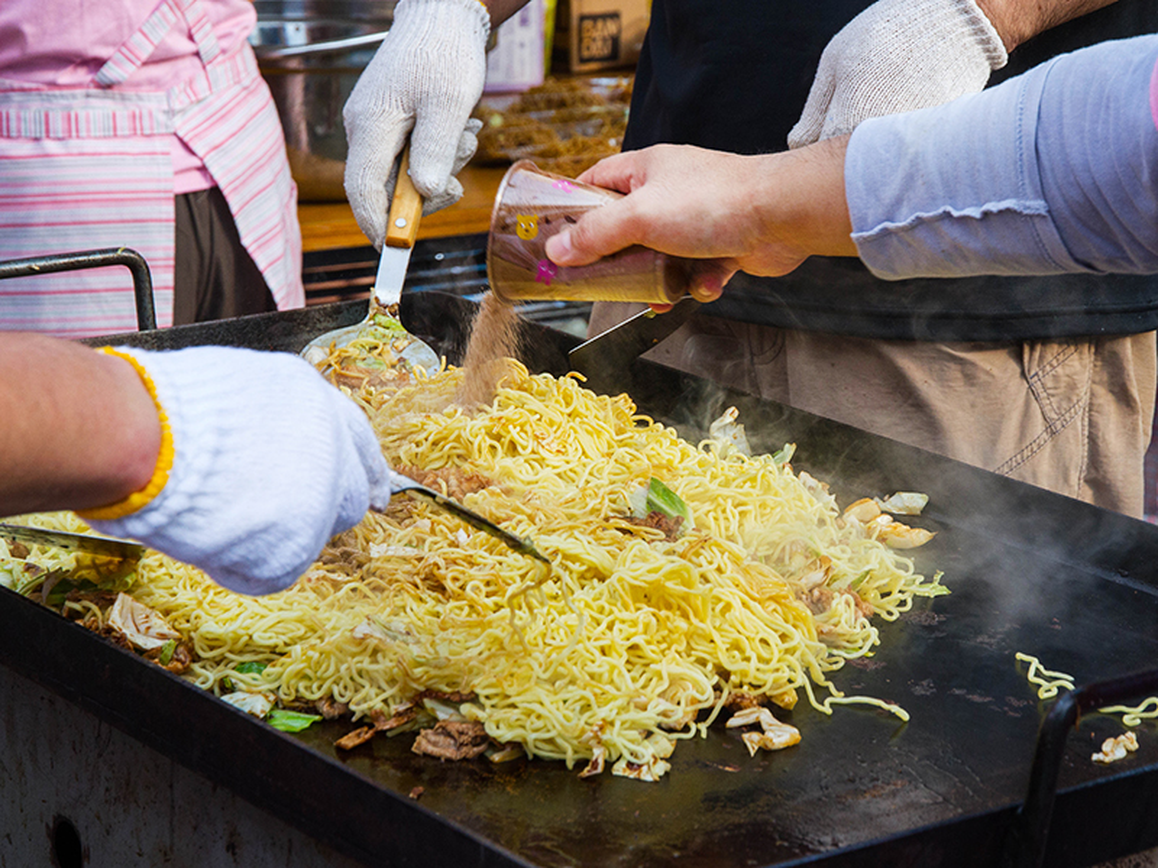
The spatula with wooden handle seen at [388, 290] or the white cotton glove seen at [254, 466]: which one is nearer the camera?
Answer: The white cotton glove.
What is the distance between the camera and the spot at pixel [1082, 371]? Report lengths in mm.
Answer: It's 1385 millimeters away.
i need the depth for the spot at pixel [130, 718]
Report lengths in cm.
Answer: About 102.6 centimeters from the camera.
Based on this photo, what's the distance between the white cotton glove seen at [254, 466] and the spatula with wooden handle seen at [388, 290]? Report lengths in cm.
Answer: That's roughly 63.3 centimeters.
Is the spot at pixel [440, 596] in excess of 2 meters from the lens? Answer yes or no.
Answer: No.
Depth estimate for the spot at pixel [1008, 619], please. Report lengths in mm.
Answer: Its depth is about 1186 millimeters.
